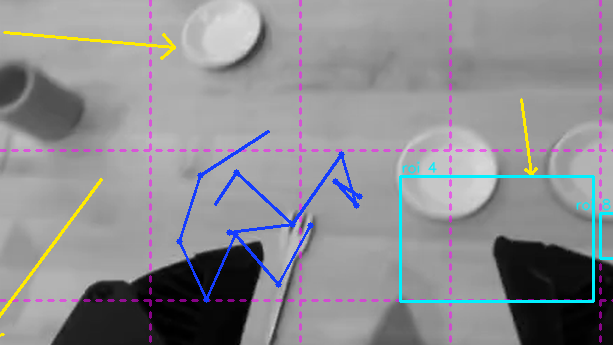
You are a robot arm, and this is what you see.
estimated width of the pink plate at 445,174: 8.0 cm
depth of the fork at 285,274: 41.3 cm
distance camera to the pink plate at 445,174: 40.9 cm
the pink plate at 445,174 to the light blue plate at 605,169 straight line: 12.1 cm
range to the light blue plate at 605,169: 38.8 cm
